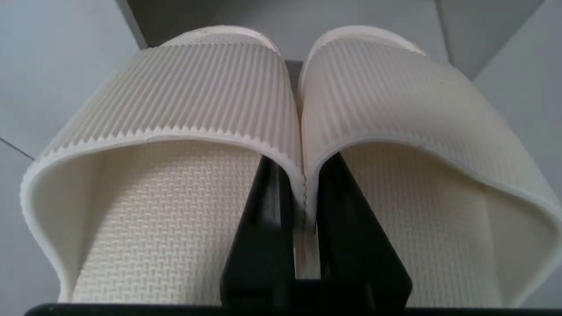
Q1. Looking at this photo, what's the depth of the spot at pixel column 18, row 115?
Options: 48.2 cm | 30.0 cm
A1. 30.0 cm

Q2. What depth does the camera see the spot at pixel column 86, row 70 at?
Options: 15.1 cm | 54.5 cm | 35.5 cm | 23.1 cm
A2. 23.1 cm

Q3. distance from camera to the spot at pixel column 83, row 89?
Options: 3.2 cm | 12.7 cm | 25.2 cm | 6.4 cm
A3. 25.2 cm

